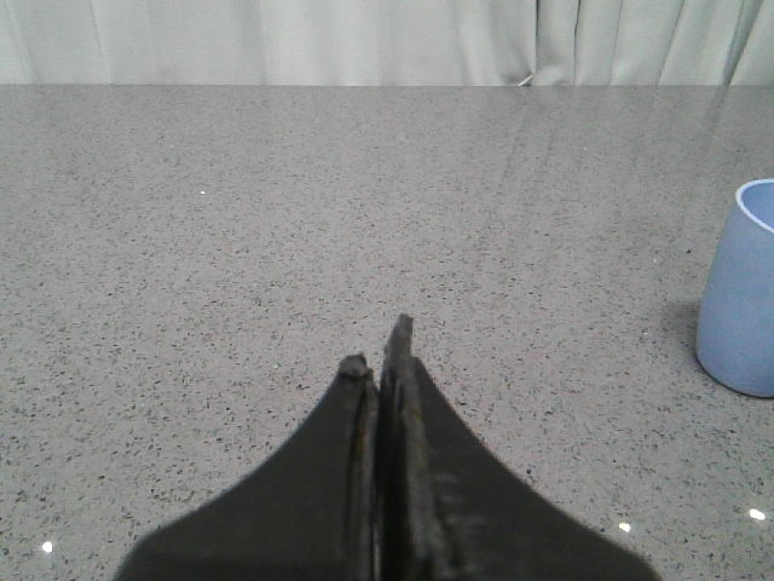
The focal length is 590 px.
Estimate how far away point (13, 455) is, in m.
0.289
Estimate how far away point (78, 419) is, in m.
0.309
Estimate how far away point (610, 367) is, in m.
0.355
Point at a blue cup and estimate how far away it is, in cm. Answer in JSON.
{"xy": [740, 291], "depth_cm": 31.1}
